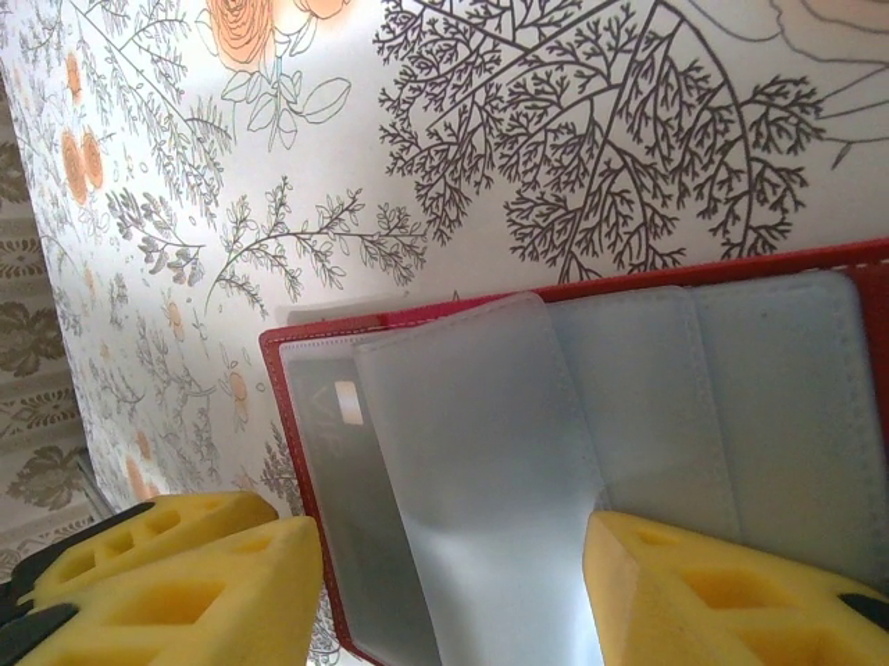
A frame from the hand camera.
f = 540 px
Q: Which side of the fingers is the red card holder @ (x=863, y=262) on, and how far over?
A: right 1.8 inches
